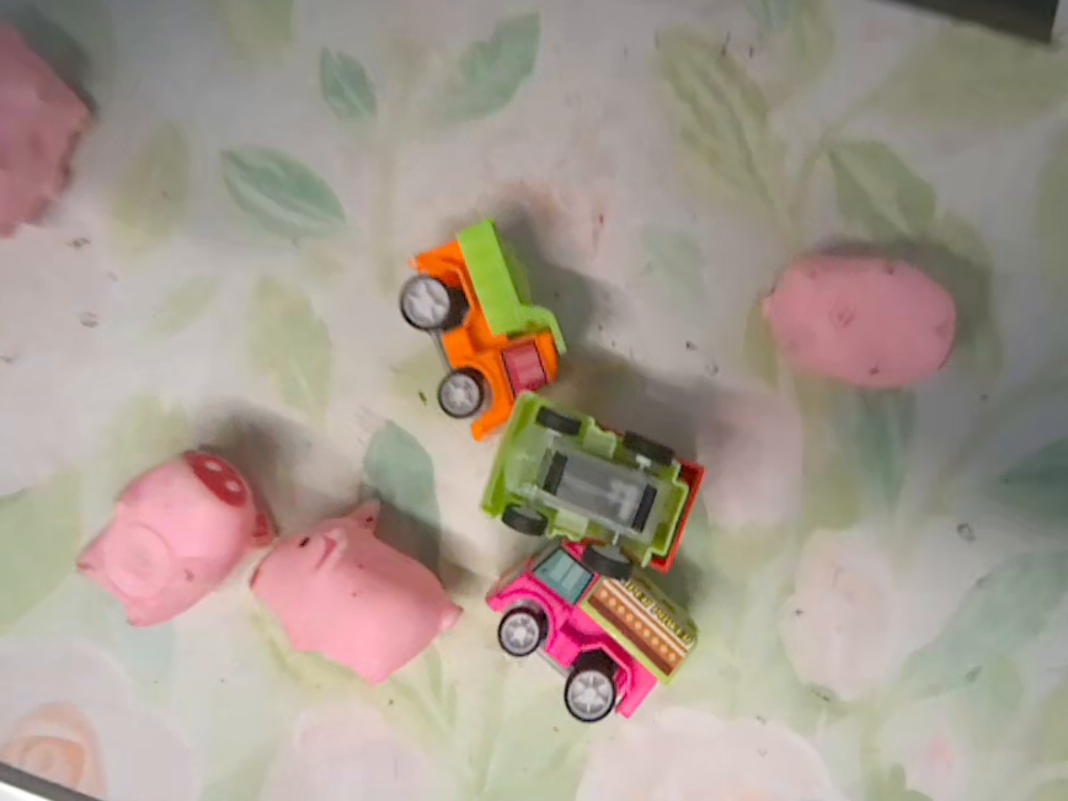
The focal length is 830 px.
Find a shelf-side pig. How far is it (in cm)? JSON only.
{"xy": [863, 318], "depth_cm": 21.1}
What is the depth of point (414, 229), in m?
0.235
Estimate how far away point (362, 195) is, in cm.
23.5
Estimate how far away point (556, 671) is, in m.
0.223
